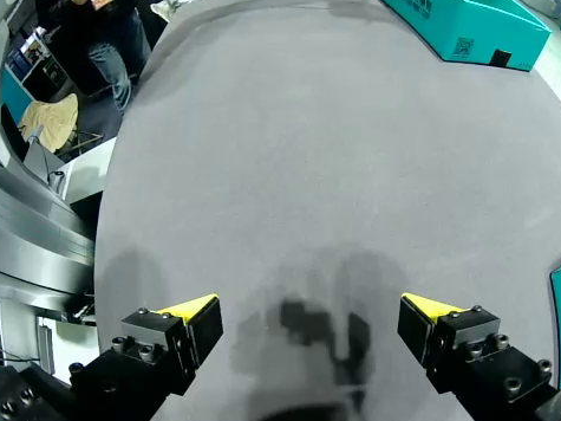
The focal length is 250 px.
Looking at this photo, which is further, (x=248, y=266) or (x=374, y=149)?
(x=374, y=149)

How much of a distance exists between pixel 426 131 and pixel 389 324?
244 millimetres

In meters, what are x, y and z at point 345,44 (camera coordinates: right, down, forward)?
(0.110, -0.304, 0.374)

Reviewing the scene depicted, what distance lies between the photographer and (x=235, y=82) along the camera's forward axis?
0.371 meters

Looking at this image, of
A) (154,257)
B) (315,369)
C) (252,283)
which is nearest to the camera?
(315,369)

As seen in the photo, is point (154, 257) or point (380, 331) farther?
point (154, 257)

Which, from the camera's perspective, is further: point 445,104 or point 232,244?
point 445,104

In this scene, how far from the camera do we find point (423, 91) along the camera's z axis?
1.001 ft

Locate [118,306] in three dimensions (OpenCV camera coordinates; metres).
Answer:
(-0.216, 0.124, 0.261)

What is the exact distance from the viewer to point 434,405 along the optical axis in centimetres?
16.1

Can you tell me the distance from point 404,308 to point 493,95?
44.1 centimetres

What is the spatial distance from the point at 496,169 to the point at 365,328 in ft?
0.879

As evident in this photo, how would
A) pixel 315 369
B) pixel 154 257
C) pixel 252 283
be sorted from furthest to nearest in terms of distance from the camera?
pixel 154 257 > pixel 252 283 > pixel 315 369

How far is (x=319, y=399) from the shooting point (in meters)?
0.191

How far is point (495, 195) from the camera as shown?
228 mm

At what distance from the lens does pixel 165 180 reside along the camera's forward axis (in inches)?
12.54

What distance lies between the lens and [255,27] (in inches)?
17.56

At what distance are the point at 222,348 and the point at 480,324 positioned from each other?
0.237 m

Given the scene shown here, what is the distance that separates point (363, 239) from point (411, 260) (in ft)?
0.184

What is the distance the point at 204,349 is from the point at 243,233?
183 millimetres

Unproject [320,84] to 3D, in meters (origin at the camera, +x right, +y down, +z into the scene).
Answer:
(0.056, -0.188, 0.337)

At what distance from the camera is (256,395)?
0.202 meters

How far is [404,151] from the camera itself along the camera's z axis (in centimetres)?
27.2
